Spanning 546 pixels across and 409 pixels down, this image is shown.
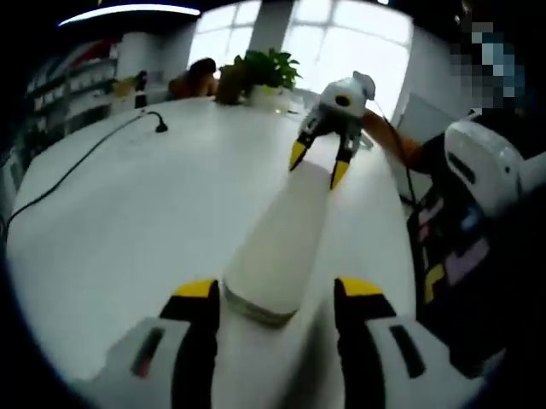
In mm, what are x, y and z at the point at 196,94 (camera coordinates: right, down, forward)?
(-575, -765, 995)

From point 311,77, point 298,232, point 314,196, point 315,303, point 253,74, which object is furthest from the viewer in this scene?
point 311,77

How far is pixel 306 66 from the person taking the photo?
202.6cm

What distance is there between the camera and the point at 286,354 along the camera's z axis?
9.3 cm

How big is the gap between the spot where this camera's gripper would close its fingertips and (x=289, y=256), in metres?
0.018

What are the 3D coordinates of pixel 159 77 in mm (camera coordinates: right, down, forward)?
(-2428, -2560, 2375)

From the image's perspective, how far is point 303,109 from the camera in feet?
4.052

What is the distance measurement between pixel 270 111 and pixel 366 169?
622 millimetres

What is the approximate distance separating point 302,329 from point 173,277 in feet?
0.371

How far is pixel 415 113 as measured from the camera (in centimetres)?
146.4

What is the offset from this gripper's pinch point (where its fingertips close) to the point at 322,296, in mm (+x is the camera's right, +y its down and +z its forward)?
(41, 32, 15)

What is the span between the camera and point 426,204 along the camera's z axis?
0.220 m

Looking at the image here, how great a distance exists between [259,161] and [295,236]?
207mm

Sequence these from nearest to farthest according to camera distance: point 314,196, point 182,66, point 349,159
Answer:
point 314,196 < point 349,159 < point 182,66

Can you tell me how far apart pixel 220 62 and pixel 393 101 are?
3.038m

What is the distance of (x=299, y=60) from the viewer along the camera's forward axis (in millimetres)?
2018

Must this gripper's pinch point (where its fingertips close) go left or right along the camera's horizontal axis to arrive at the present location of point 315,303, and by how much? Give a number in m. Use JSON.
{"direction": "right", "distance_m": 0.034}

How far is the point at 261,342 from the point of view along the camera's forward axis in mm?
99

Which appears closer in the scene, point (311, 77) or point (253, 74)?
point (253, 74)

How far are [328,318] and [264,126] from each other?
0.556m

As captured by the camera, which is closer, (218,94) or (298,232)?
(298,232)

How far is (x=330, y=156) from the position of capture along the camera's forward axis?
17.38 inches

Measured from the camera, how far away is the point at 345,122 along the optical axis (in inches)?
10.85

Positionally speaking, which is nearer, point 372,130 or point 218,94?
point 372,130

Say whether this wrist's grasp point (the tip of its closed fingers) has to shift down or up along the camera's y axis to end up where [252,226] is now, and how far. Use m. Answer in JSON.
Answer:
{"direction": "up", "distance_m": 0.025}

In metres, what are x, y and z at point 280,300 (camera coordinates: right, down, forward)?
(0.001, 0.064, 0.104)

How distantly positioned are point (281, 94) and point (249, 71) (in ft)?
0.740
